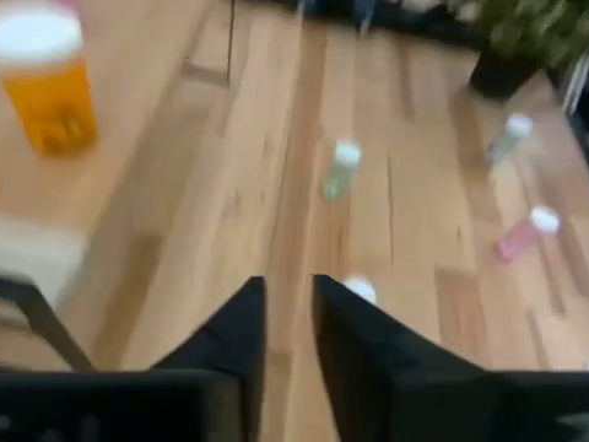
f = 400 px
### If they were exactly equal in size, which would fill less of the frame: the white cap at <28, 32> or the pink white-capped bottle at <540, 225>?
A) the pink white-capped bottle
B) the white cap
A) the pink white-capped bottle

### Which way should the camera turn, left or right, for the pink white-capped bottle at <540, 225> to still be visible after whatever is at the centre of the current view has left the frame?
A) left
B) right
B) right

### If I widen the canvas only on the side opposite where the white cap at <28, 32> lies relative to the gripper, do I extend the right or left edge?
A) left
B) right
B) right

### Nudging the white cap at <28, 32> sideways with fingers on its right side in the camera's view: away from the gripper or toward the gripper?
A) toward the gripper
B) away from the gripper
B) away from the gripper

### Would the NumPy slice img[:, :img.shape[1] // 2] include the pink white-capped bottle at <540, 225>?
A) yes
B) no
B) no

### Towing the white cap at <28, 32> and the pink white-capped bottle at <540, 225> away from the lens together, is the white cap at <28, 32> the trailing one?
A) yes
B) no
A) yes

